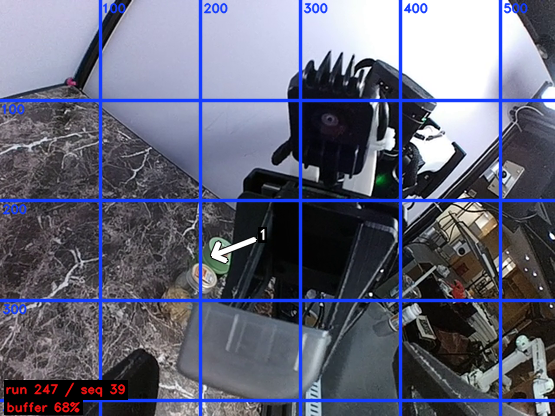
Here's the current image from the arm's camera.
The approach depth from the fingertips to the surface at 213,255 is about 28 cm.
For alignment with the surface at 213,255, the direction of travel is left.
